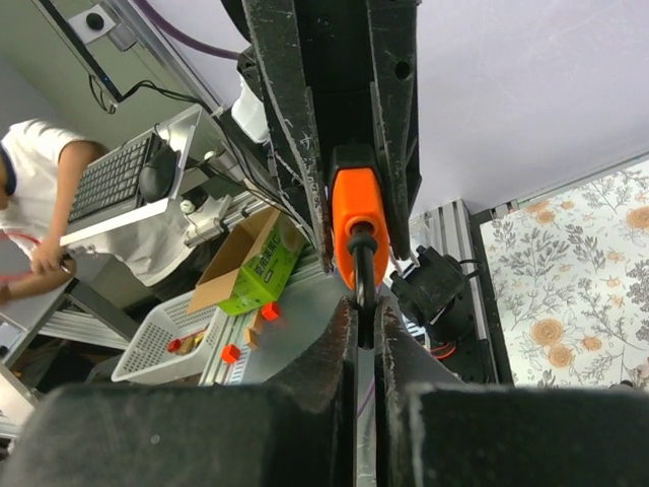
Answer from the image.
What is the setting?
It looks like an indoor robotics workspace with metal framing and a floral-patterned surface.
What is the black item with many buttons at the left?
A computer keyboard
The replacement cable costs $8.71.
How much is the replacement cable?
The replacement cable costs $8.71.
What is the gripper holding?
It is holding an orange and black object between its jaws.
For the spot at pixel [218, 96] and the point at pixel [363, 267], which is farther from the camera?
The spot at pixel [218, 96]
